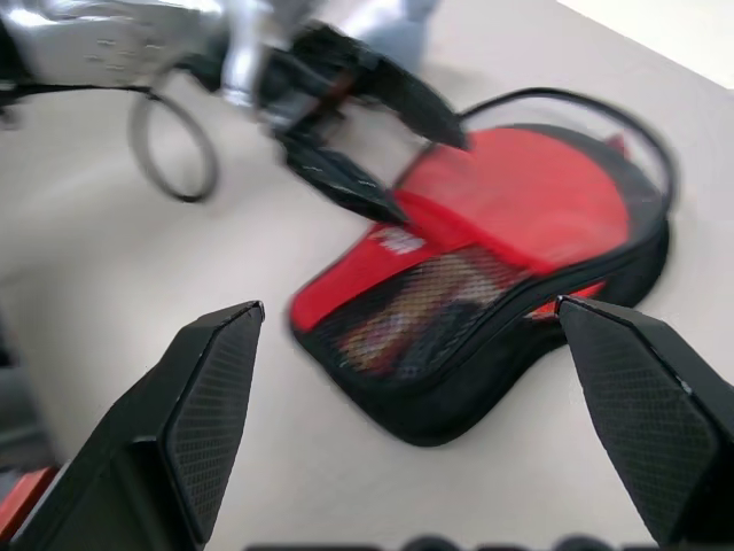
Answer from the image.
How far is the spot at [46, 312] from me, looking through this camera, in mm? 286
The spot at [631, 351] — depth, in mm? 76
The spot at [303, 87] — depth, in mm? 240
